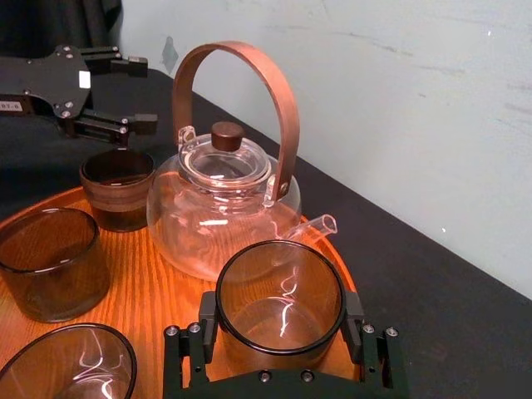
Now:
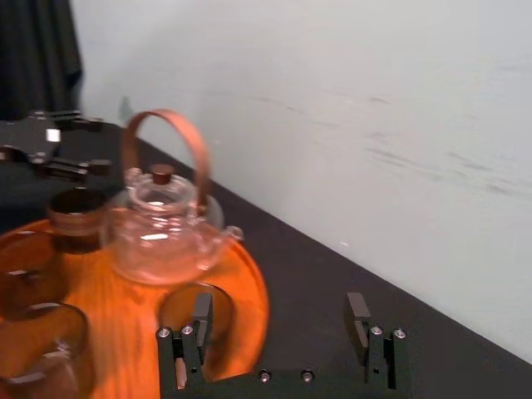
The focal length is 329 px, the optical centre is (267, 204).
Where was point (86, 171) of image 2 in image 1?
[126, 129]
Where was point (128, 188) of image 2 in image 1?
[181, 153]
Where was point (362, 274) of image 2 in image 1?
[473, 276]
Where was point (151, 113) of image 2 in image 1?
[219, 46]
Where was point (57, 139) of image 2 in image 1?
[89, 84]
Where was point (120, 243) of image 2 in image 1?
[170, 226]
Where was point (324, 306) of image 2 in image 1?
[430, 320]
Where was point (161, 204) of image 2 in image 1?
[224, 177]
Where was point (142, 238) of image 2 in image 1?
[199, 222]
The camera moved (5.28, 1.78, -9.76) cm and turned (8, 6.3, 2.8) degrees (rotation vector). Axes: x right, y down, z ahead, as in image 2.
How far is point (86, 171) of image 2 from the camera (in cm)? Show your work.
In image 1: (126, 129)
Lens distortion: small
With the camera's turn undone = (126, 129) rotated by (-8, -6.3, -2.8) degrees = (82, 181)
Disparity in y = 181 − 171 = 10 px
Pixels from centre = 181 − 204 = -23 px
Depth = (focal length × move down − pixels from centre × move ahead) / disparity = (329 × 1.78 − (-23) × (-9.76)) / 10 = (585.62 − 224.48) / 10 = 361.14 / 10 = 36.1 cm
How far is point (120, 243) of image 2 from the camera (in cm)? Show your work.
In image 1: (170, 226)
Lens distortion: small
With the camera's turn undone = (170, 226) rotated by (-8, -6.3, -2.8) degrees = (129, 281)
Disparity in y = 281 − 243 = 38 px
Pixels from centre = 281 − 204 = 77 px
Depth = (focal length × move down − pixels from centre × move ahead) / disparity = (329 × 1.78 − 77 × (-9.76)) / 38 = (585.62 − (-751.52)) / 38 = 1337.14 / 38 = 35.2 cm
